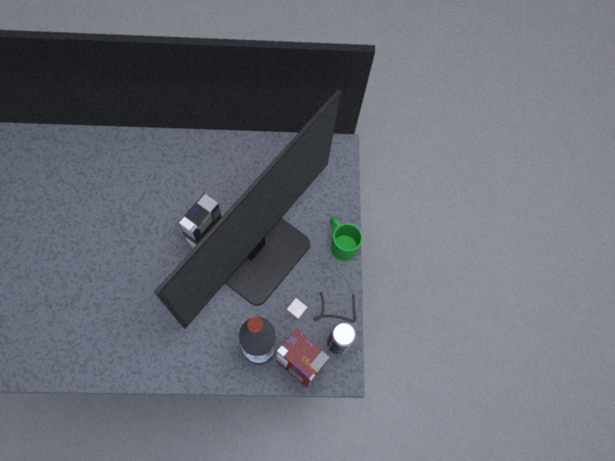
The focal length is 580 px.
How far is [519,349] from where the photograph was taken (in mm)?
2285

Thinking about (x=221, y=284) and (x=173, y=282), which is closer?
(x=173, y=282)

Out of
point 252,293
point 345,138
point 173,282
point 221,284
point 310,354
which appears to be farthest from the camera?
point 345,138

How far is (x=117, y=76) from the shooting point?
150.2 cm

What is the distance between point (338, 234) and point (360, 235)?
0.265 feet

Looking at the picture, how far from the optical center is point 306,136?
1120 mm

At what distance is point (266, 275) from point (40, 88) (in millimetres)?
796

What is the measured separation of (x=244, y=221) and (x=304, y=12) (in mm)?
1947

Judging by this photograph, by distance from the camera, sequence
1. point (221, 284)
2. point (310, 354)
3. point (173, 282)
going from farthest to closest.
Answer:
point (221, 284), point (310, 354), point (173, 282)

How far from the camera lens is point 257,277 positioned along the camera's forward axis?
1424 millimetres

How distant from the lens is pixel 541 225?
8.106 ft

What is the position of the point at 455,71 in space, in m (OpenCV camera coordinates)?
(0.690, -0.740, 2.715)

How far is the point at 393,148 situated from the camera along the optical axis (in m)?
2.560

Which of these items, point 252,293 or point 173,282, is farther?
point 252,293

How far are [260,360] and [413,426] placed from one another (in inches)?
43.31

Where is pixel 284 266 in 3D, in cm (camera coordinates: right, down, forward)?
(-5.6, 9.0, 143.7)

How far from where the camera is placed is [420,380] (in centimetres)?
222.4

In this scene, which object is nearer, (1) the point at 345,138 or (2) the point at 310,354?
(2) the point at 310,354

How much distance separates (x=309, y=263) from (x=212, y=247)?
0.430 metres

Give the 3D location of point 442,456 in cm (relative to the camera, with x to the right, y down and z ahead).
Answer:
(49.5, 83.0, 213.5)

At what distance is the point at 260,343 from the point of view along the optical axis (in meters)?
1.164

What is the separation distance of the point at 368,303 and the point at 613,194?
1.199 metres

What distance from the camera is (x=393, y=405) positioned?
2189 mm
